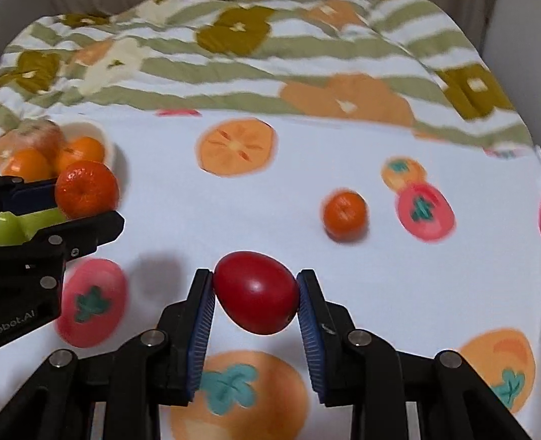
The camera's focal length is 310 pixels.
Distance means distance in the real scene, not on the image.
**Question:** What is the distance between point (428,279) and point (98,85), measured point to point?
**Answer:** Somewhere around 0.940 m.

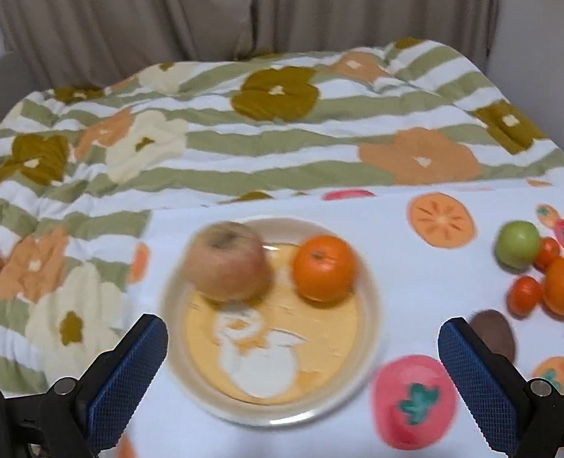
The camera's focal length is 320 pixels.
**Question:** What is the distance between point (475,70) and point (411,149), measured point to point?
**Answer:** Somewhere around 0.512 m.

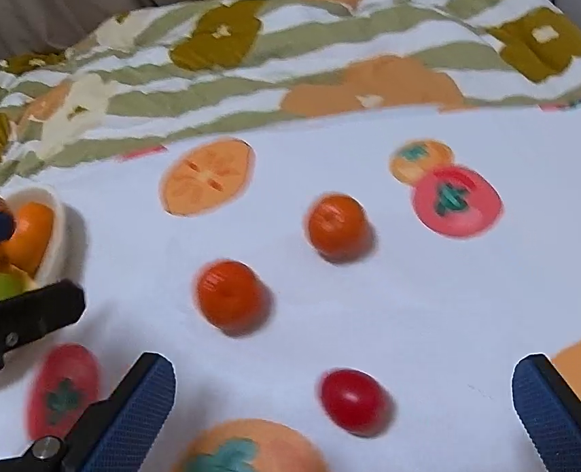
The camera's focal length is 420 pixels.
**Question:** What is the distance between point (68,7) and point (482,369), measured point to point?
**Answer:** Somewhere around 1.685 m.

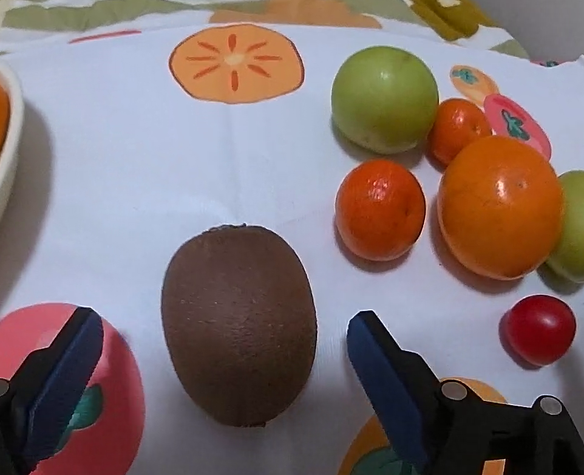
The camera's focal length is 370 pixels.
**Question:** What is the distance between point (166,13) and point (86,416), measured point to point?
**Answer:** Somewhere around 0.613 m.

